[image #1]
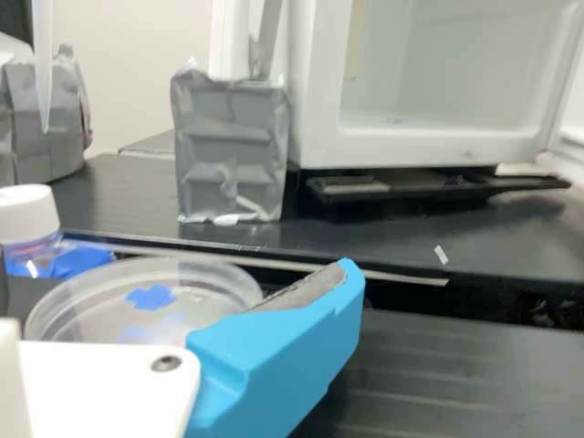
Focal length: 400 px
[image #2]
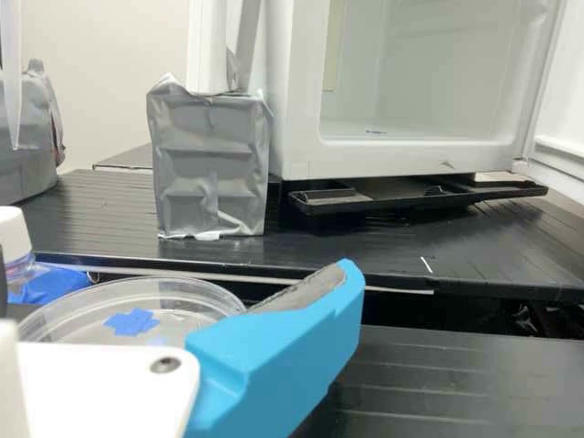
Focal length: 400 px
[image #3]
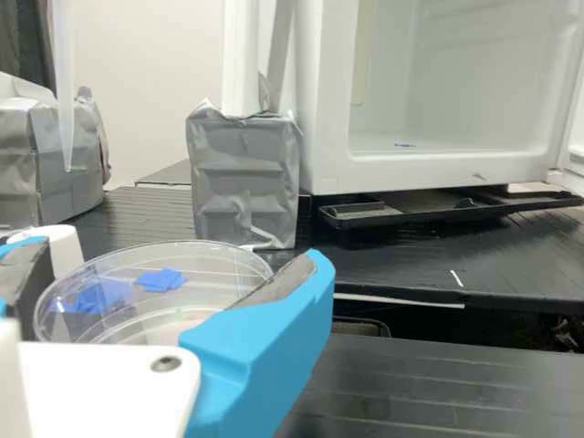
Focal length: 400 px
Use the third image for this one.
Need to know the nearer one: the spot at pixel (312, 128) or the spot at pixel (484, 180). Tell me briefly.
The spot at pixel (312, 128) is nearer the lens.
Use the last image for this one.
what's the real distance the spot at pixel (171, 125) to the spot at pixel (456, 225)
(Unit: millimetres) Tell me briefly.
About 727 millimetres apart.
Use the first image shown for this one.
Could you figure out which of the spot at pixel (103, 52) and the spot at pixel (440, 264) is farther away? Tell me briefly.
The spot at pixel (103, 52).
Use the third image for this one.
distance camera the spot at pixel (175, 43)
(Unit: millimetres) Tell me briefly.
It's roughly 884 millimetres from the lens.
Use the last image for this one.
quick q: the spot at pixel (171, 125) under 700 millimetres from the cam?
no
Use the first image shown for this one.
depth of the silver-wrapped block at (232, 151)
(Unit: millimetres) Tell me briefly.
The depth is 322 millimetres.
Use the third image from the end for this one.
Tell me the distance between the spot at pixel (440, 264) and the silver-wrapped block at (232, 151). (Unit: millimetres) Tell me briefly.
About 181 millimetres, straight-line.
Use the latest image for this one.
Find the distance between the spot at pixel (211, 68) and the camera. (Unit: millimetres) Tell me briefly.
I'd estimate 890 millimetres.
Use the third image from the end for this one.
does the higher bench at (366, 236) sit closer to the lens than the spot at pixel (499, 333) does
no
